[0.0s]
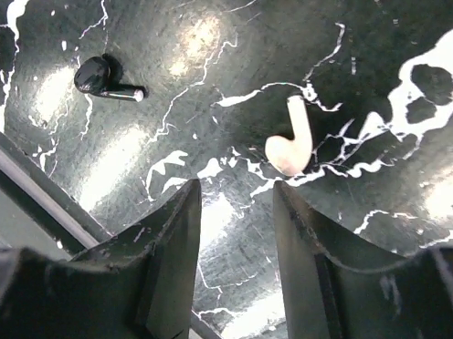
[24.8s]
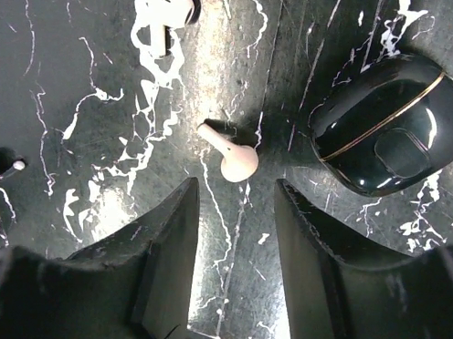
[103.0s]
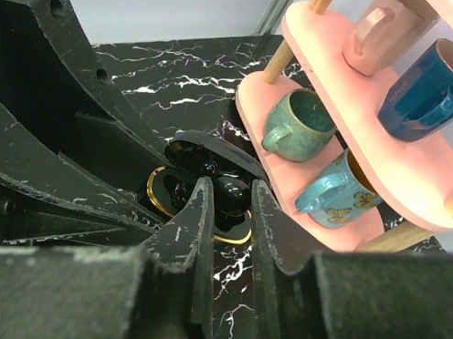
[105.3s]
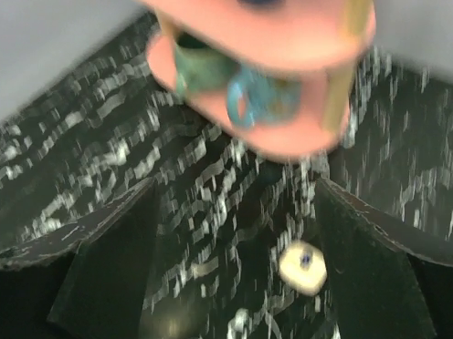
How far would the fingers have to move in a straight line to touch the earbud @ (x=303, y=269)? About 30.6 cm.
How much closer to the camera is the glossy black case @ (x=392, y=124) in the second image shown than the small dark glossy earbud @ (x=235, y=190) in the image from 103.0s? 3.5 cm.
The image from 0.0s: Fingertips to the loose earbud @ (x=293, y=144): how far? About 3.0 cm.
